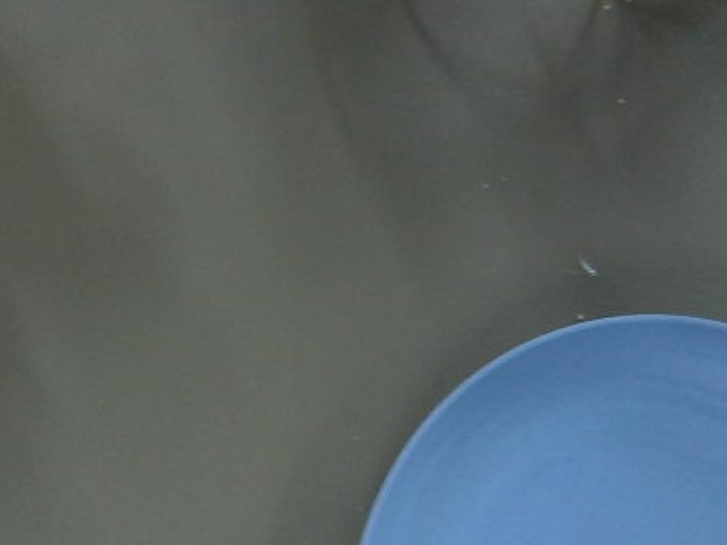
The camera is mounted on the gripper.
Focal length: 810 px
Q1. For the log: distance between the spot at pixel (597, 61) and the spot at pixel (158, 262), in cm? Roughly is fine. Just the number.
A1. 19

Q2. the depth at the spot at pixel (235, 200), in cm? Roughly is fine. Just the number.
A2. 31

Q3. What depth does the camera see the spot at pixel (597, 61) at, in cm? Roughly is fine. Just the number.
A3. 34

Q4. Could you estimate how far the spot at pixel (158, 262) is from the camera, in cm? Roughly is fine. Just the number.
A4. 31

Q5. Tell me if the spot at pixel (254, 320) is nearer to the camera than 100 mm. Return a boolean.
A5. False

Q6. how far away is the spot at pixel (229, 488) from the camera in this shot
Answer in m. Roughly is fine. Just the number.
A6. 0.29

